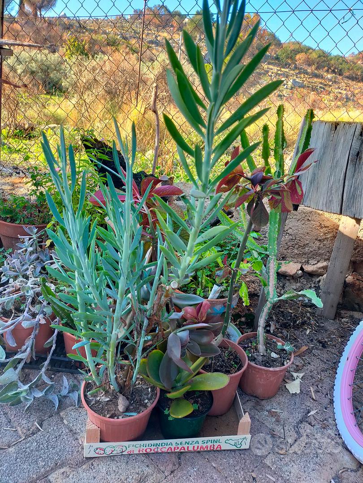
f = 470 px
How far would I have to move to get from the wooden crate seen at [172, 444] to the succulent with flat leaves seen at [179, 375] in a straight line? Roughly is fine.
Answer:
14 centimetres.
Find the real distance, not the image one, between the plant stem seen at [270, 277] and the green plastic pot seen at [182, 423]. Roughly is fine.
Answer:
35 centimetres.
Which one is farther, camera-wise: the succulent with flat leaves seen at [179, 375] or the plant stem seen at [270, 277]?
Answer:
The plant stem.
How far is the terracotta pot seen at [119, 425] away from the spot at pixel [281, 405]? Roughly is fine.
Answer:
39 centimetres.
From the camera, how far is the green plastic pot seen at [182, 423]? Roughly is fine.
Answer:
91 centimetres.
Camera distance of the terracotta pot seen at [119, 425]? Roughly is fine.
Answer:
87 centimetres.
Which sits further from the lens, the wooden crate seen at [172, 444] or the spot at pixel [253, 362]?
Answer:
The spot at pixel [253, 362].
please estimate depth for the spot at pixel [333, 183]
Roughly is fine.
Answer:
114 centimetres.
